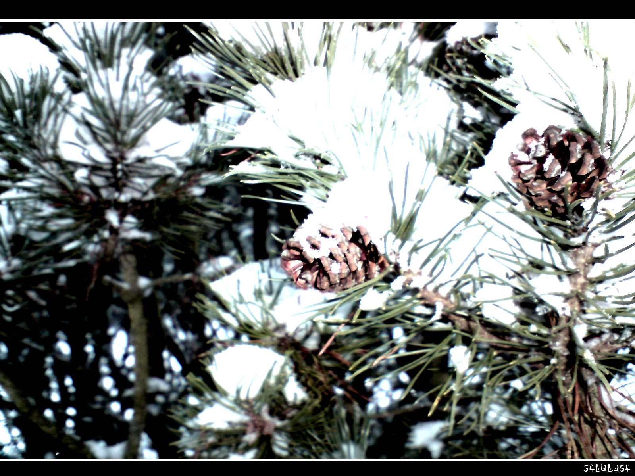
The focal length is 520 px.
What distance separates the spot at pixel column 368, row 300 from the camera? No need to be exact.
26 cm

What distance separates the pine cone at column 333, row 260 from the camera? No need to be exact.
24 cm

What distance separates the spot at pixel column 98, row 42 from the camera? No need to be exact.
34 cm

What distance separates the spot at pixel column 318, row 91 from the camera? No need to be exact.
25 cm

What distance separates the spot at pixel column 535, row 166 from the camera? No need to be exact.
23 cm

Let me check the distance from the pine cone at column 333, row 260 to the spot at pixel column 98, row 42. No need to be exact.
23 cm

